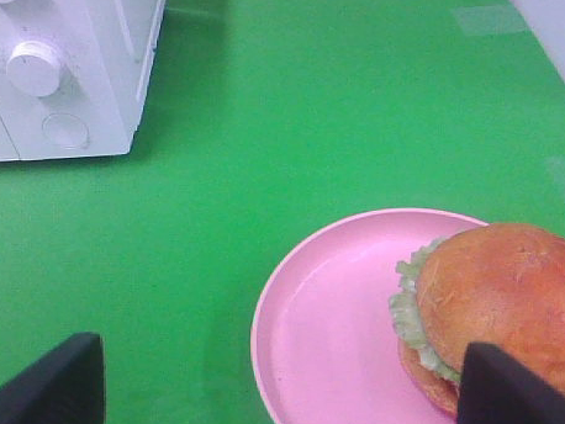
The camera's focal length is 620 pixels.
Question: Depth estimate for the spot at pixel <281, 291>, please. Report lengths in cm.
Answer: 40.9 cm.

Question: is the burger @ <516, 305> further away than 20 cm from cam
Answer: Yes.

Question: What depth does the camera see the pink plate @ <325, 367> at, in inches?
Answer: 15.0 in.

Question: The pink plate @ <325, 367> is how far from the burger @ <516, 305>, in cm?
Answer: 13.3 cm.

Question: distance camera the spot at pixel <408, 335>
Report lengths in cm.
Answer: 33.3 cm.

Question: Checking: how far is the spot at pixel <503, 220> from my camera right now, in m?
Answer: 0.462 m.

